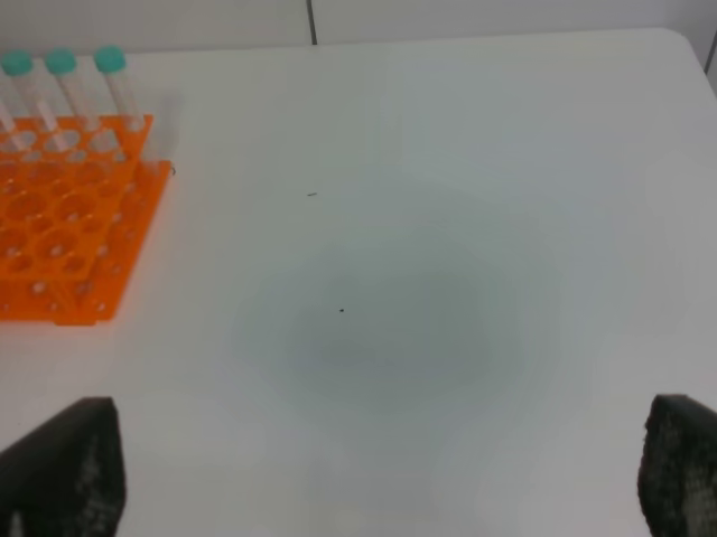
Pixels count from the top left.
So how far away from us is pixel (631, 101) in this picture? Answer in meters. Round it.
0.53 m

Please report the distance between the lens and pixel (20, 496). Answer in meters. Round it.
0.08 m

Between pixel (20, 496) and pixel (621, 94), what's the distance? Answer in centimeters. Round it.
53 cm

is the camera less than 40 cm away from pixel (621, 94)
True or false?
false

